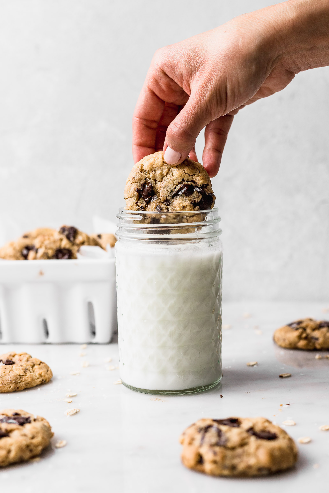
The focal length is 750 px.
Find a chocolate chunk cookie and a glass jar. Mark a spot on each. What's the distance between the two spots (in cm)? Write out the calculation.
Chocolate chunk cookie: pixel (237, 447), depth ≈ 44.1 cm
Glass jar: pixel (169, 300), depth ≈ 53.7 cm
Difference across the image ≈ 8.8 cm
Depth difference = 53.7 - 44.1 = 9.6 cm
Total distance = √(difference across the image² + depth difference²) = √(8.8² + 9.6²) = 13.0 cm
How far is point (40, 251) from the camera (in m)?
0.70
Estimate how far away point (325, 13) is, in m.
0.53
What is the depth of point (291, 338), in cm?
66.0
